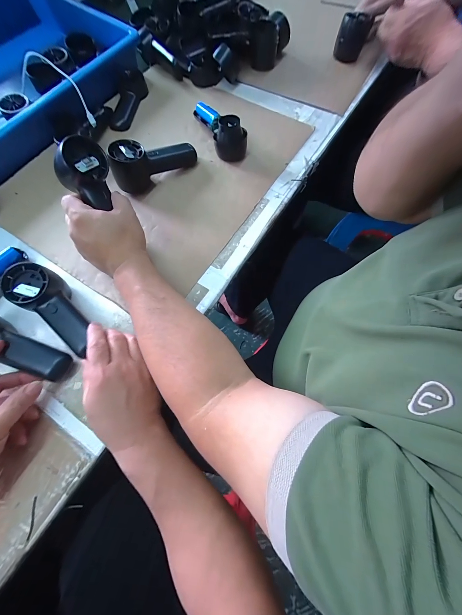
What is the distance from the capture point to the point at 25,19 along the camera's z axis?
637 mm

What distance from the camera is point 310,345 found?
11.74 inches

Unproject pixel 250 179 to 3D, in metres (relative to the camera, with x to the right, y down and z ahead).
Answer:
(0.036, -0.234, 0.451)

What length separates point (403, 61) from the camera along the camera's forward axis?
0.51 meters

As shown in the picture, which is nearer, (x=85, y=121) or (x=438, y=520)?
(x=438, y=520)

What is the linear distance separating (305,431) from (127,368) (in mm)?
207

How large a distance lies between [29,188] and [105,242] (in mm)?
273

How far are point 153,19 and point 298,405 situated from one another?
859 millimetres

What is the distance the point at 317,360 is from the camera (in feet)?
0.91

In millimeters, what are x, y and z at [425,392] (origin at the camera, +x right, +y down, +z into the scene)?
(126, 55, 160)

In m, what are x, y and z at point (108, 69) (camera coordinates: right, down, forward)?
(-0.247, -0.480, 0.496)

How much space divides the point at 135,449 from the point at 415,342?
0.948 ft

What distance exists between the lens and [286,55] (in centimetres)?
58.1

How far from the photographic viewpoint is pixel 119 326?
362 mm

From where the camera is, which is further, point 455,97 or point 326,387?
point 326,387

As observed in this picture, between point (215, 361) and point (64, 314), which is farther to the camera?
point (64, 314)

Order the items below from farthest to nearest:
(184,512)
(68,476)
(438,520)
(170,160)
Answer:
(170,160)
(68,476)
(184,512)
(438,520)

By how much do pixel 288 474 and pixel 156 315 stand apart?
207 millimetres

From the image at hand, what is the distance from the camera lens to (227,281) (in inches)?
15.20

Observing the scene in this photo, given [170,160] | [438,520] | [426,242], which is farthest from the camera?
[170,160]

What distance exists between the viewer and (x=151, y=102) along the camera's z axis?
54.8 centimetres

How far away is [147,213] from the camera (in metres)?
0.43

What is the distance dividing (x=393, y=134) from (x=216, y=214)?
0.922ft
